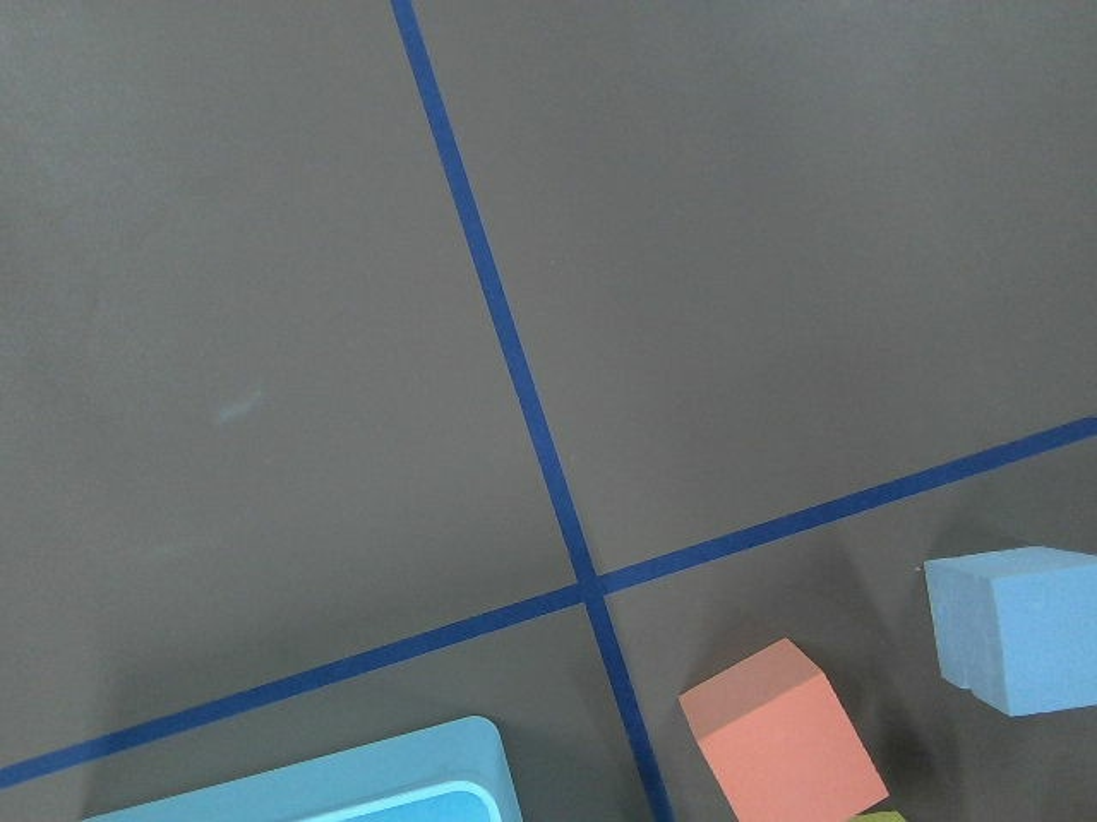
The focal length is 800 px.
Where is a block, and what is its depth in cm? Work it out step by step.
Position in the image: (775, 735)
Edges: (718, 782), (846, 712)
Span in pixels = sqrt((846 - 718)^2 + (782 - 712)^2) = 146 px
Physical span ≈ 6.1 cm
Distance = focal length * physical span / span in pixels = 800 * 6.1 / 146 = 33.4 cm
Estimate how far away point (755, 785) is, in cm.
33.1
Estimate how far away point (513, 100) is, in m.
0.397
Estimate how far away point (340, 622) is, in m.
0.395
